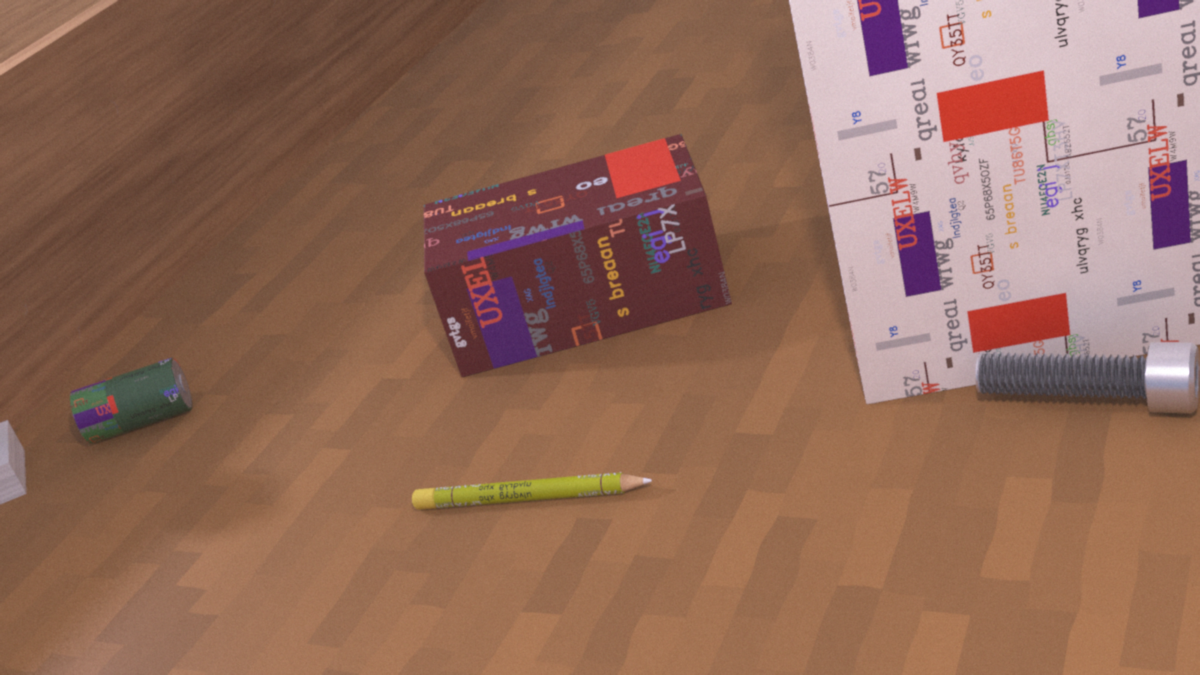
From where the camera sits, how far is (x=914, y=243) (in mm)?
665

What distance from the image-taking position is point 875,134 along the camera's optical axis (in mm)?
637

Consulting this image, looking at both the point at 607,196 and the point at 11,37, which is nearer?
the point at 607,196

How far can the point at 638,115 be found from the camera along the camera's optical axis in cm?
108.3

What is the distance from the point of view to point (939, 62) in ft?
2.032

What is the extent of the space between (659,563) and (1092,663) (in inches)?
7.48

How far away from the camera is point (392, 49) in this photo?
4.516 ft

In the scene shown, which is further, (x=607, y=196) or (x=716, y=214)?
(x=716, y=214)

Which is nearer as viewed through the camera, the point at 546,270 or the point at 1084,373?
the point at 1084,373

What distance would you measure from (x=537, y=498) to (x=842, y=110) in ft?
0.764

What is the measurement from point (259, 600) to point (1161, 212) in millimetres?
450

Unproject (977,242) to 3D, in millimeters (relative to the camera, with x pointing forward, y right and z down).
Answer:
(663, 170, -43)

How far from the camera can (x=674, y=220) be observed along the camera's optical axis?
0.792m

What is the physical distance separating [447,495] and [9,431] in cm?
30.8

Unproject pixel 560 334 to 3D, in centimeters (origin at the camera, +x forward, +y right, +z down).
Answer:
(82.0, -2.2, -0.2)

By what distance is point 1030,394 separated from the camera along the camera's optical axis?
68.8 centimetres

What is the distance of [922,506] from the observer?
640 mm
